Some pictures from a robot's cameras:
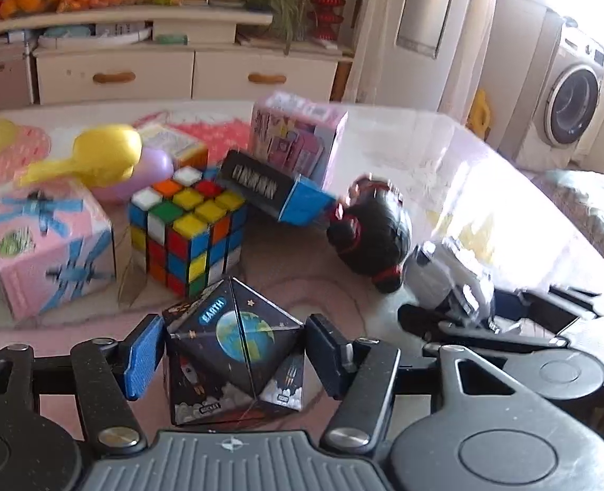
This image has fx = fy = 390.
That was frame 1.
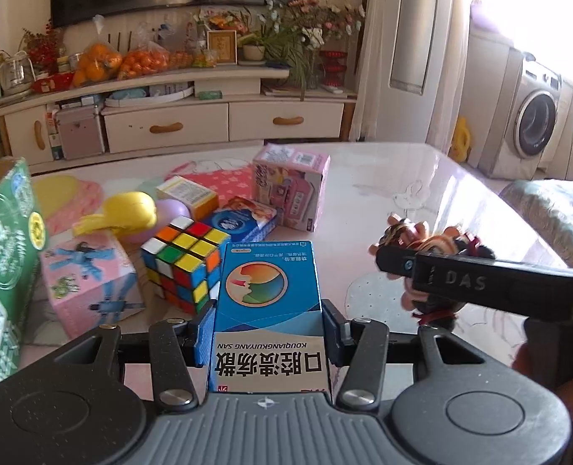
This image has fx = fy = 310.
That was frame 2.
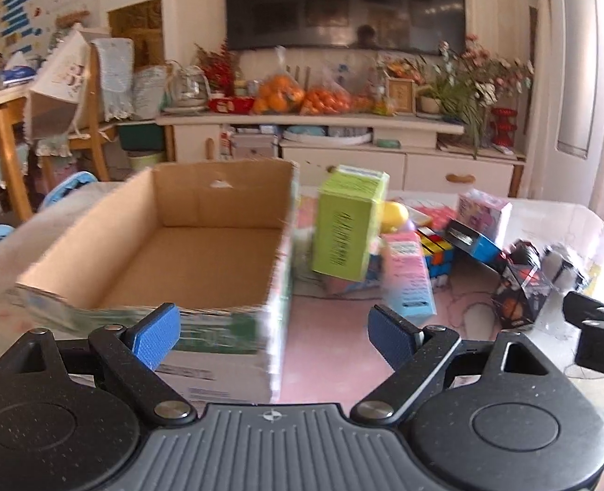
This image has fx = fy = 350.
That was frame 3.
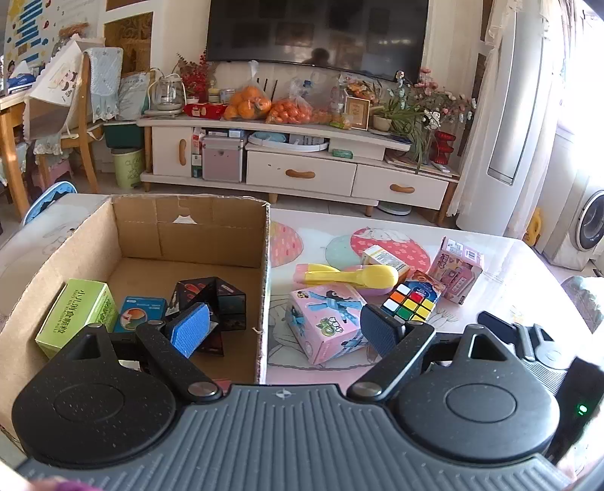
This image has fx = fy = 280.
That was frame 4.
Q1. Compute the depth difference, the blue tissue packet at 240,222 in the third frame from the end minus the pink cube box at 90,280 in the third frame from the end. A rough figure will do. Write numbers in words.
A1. Nine centimetres

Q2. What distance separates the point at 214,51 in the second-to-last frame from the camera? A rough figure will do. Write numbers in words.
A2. One hundred fifty-three centimetres

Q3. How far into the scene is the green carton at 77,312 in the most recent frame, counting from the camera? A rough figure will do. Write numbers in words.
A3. Nineteen centimetres

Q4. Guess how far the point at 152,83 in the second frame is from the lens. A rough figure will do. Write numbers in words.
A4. One hundred seven centimetres

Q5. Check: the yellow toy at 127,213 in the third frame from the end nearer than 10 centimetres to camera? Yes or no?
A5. No

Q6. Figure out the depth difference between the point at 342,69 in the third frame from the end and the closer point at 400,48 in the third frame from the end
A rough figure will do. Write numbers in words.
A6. Twenty-five centimetres

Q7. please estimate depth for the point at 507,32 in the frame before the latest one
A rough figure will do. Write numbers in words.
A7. One hundred twenty-four centimetres

